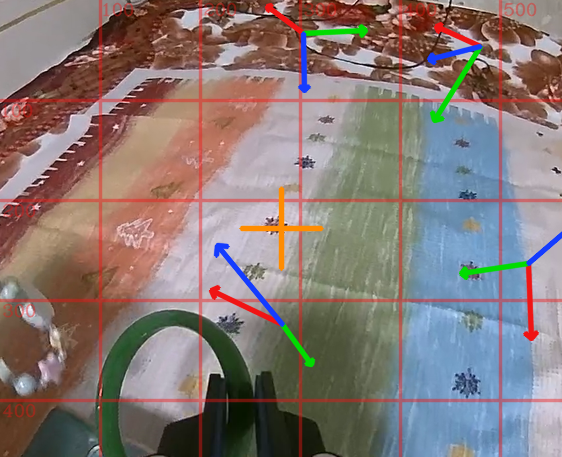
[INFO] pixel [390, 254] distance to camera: 365 millimetres
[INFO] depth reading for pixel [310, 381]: 273 millimetres
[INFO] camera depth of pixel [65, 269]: 358 millimetres
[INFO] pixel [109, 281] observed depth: 344 millimetres
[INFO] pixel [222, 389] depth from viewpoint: 110 millimetres
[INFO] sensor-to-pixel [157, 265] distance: 358 millimetres
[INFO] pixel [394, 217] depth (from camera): 399 millimetres
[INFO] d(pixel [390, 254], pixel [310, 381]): 148 millimetres
